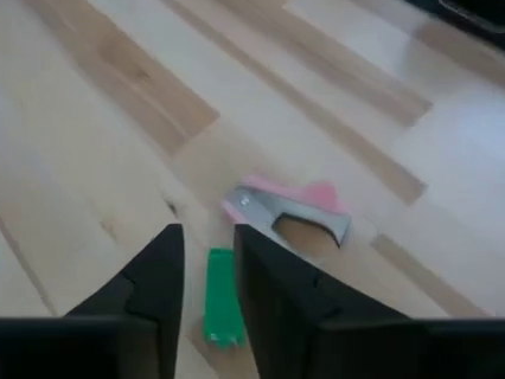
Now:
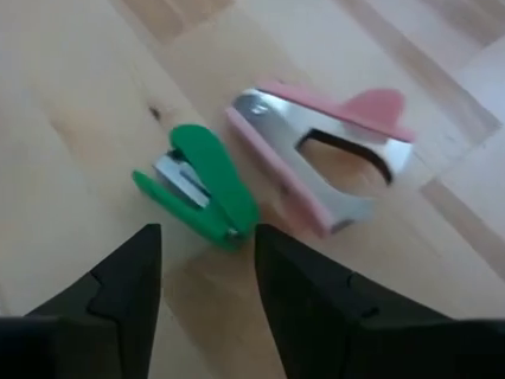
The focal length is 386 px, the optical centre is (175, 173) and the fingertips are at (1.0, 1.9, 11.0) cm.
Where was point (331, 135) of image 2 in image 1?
[295, 216]
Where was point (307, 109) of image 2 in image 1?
[277, 197]
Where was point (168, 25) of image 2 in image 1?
[173, 140]
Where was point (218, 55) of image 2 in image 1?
[212, 159]
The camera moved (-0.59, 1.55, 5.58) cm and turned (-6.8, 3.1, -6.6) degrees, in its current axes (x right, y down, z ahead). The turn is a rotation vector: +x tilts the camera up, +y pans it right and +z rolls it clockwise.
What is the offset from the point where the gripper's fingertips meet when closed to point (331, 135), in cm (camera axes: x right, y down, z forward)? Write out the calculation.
Same point in image 1: (295, 216)
Lens distortion: small
With the camera's turn undone = (295, 216) rotated by (6.8, -3.1, 6.6) degrees = (269, 182)
Disparity in x = 269 - 331 = -62 px
Pixels from centre = 269 - 175 = 94 px
Depth = (focal length × move right - pixels from centre × move ahead) / disparity = (386 × (-0.59) - 94 × 5.58) / (-62) = (-227.74 - 524.52) / (-62) = -752.26 / (-62) = 12.1 cm
Right of the camera = (x - centre x) × depth / focal length = (331 - 175) × 12.1 / 386 = 4.9 cm
Down from the camera = (y - centre y) × depth / focal length = (135 - 173) × 12.1 / 386 = -1.2 cm
From the fingertips = (right, down, depth) - fingertips = (4.9, -1.2, 12.1) - (1.0, 1.9, 11.0) = (3.9, -3.1, 1.1) cm
Between the fingers? no
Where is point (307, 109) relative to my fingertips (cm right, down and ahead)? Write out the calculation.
Same point in image 1: (277, 197)
Lens distortion: small
With the camera's turn undone = (277, 197) rotated by (6.8, -3.1, 6.6) degrees = (254, 161)
Disparity in x = 254 - 307 = -53 px
Pixels from centre = 254 - 175 = 79 px
Depth = (focal length × move right - pixels from centre × move ahead) / disparity = (386 × (-0.59) - 79 × 5.58) / (-53) = (-227.74 - 440.82) / (-53) = -668.56 / (-53) = 12.6 cm
Right of the camera = (x - centre x) × depth / focal length = (307 - 175) × 12.6 / 386 = 4.3 cm
Down from the camera = (y - centre y) × depth / focal length = (109 - 173) × 12.6 / 386 = -2.1 cm
From the fingertips = (right, down, depth) - fingertips = (4.3, -2.1, 12.6) - (1.0, 1.9, 11.0) = (3.3, -4.0, 1.6) cm
Between the fingers? no
